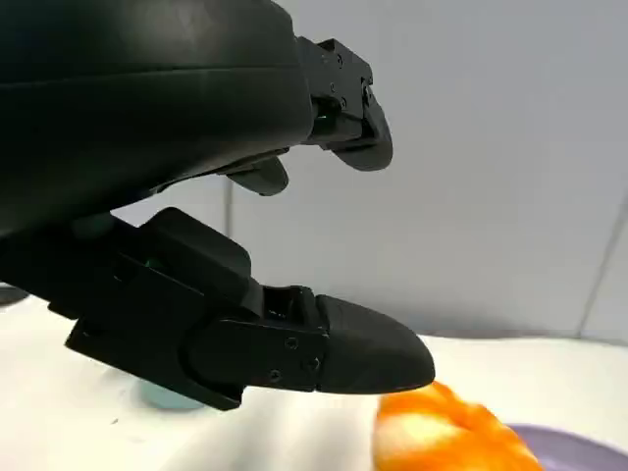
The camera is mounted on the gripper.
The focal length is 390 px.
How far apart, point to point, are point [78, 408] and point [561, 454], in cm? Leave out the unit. 33.0
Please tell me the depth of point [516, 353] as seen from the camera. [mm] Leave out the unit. 372
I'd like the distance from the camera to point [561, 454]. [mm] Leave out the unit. 239
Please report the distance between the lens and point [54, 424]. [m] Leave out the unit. 0.264
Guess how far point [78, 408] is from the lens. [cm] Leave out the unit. 27.8
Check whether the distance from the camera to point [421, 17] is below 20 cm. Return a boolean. false
